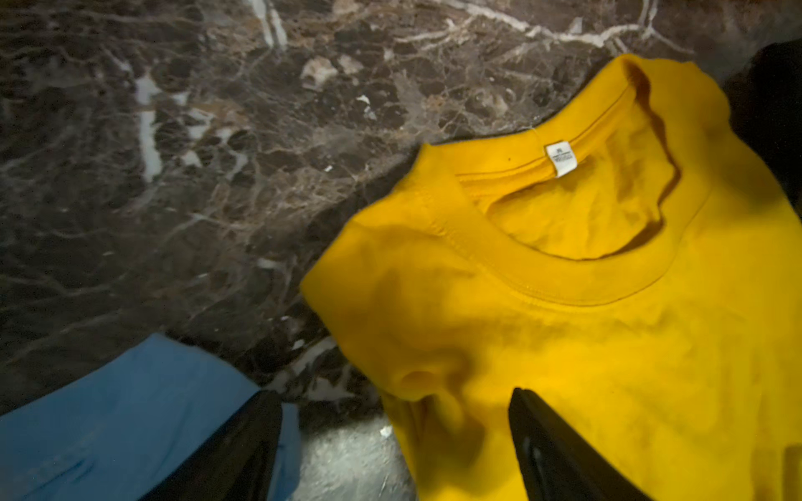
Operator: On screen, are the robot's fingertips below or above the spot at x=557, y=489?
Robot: above
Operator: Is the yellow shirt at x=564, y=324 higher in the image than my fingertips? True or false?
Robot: true
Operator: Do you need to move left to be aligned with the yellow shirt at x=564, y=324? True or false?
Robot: false
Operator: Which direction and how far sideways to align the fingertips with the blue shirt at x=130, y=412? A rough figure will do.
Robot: left 3 inches
